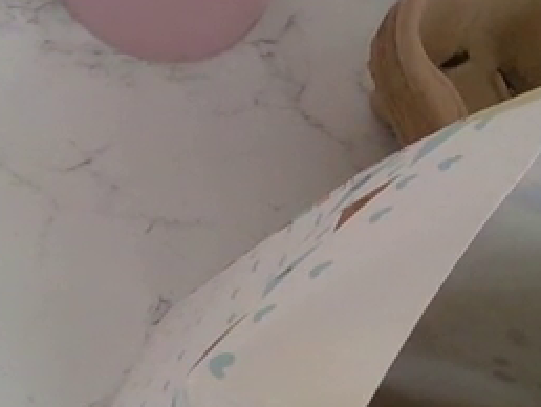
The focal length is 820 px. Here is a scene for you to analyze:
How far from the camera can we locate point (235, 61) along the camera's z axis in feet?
1.279

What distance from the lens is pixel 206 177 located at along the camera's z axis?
36.9 cm

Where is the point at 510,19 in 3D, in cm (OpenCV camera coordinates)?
(11.0, -8.3, 38.6)

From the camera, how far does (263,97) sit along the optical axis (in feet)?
1.277

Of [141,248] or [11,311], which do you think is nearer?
[11,311]

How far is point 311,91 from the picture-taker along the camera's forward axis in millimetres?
399

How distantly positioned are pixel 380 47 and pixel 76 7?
0.132 meters

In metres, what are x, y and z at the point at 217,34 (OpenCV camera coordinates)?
(-0.024, -0.073, 0.367)

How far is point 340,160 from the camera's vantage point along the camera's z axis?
1.292ft

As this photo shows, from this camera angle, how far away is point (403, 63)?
337 mm

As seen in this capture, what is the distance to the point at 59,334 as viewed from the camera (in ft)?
1.079

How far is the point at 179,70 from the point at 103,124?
4.5 centimetres

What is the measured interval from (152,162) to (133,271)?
0.163 ft

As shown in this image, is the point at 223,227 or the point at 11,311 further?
the point at 223,227

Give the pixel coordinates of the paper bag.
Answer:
[361,271]

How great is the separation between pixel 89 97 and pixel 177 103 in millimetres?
39

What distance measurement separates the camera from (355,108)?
404 millimetres
